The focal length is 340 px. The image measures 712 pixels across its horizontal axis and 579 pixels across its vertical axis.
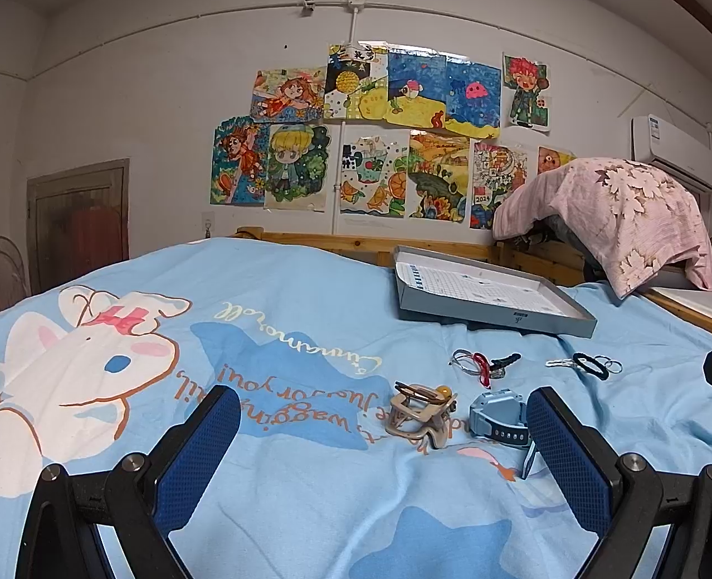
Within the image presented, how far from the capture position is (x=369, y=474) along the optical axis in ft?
0.676

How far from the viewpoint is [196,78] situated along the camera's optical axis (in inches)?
47.44

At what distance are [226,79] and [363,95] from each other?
2.001 feet

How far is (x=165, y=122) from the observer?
4.097 feet

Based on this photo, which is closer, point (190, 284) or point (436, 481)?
point (436, 481)

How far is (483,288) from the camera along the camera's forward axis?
0.635 metres

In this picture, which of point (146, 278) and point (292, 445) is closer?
point (292, 445)

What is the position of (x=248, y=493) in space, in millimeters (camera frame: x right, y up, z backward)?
(-67, -120, -172)

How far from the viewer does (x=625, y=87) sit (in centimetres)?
117.7

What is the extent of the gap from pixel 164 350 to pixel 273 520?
17.7 cm

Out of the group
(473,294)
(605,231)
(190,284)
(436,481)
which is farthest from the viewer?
(605,231)

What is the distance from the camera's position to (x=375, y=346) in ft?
1.353

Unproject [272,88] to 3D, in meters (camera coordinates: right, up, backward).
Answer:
(-0.366, 0.835, -1.230)

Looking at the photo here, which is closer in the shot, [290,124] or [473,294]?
[473,294]

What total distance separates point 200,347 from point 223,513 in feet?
0.530

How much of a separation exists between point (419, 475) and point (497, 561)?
90 mm

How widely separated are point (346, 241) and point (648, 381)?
45.69 inches

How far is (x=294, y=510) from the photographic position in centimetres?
16.6

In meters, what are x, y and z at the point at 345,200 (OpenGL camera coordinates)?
(-0.046, 0.355, -1.347)

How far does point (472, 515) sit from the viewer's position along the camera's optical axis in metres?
0.165

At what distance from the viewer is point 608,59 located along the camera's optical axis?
1143mm

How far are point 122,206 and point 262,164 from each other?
0.745m

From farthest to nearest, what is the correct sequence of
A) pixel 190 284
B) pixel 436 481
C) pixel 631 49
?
pixel 631 49 > pixel 190 284 > pixel 436 481
